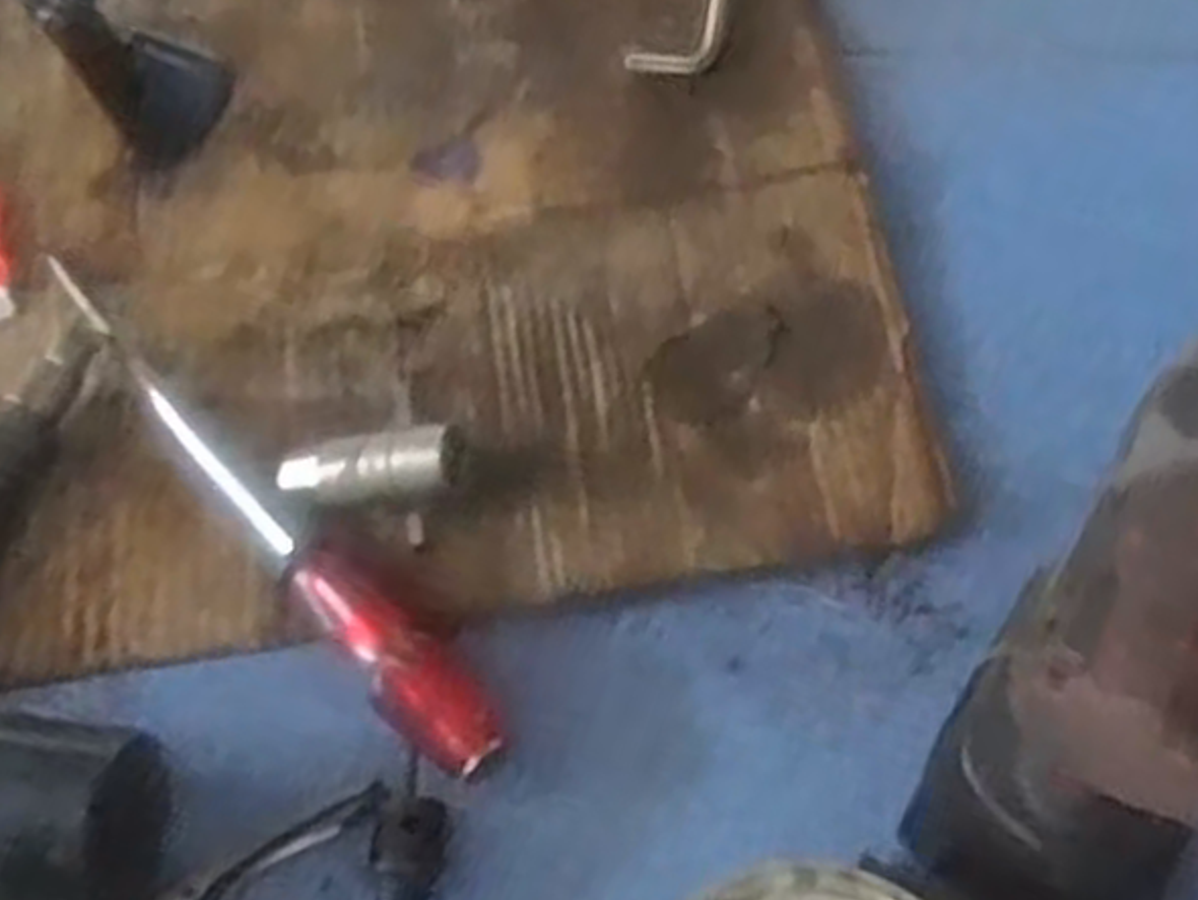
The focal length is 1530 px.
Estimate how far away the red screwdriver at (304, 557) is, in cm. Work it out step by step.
Edges: (54, 257), (470, 778)
Real size parallel to the image plane ≈ 24.7 cm
Size in the image = sqrt((470 - 54)^2 + (778 - 257)^2) = 667 px
Distance from the camera = focal length * real size / size in the image = 1530 * 24.7 / 667 = 56.7 cm
